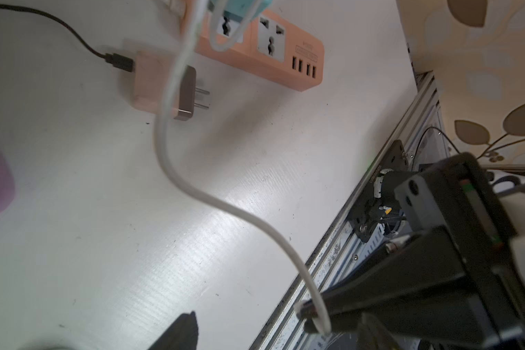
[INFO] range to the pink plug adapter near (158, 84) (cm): 18.5
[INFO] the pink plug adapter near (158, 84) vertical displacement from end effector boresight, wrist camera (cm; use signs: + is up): +7.9
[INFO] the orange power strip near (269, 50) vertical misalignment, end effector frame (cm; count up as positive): +10.6
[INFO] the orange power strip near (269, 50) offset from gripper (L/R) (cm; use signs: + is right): -0.7
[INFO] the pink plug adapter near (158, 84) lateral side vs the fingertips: left
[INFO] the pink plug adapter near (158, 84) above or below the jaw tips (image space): above
